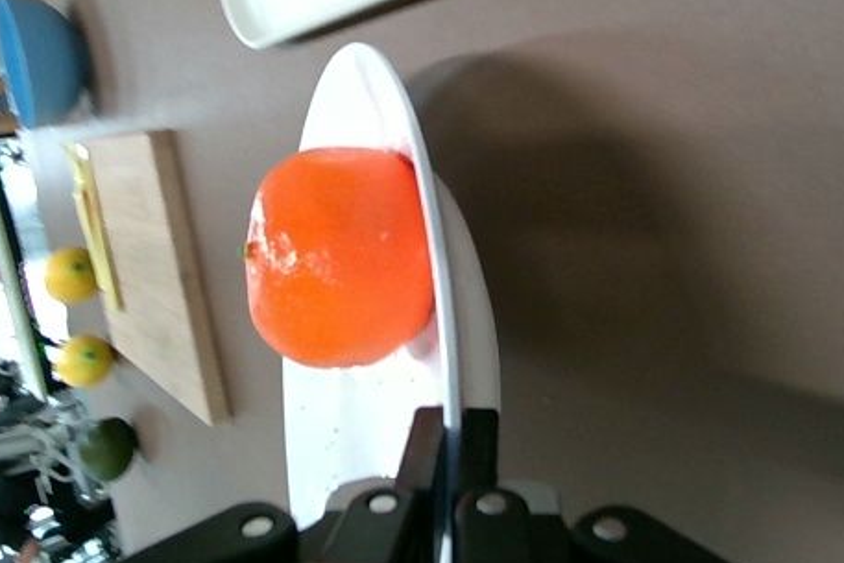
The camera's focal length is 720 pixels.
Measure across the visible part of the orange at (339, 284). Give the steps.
Physical size ≈ 6.4 cm
Edge pixels: (324, 148), (348, 366)
Size in pixels = √((348 - 324)² + (366 - 148)²) = 219 px
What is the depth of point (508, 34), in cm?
23.5
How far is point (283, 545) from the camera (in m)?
0.11
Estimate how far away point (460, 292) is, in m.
0.17
